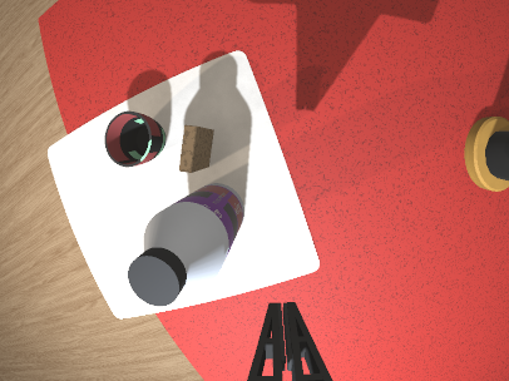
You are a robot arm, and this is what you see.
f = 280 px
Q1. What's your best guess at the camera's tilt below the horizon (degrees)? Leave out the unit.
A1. 80

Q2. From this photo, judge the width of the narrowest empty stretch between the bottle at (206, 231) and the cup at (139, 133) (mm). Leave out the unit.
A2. 50

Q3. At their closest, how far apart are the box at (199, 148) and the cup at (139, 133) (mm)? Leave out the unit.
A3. 31

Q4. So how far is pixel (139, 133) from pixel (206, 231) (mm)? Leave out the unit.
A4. 168

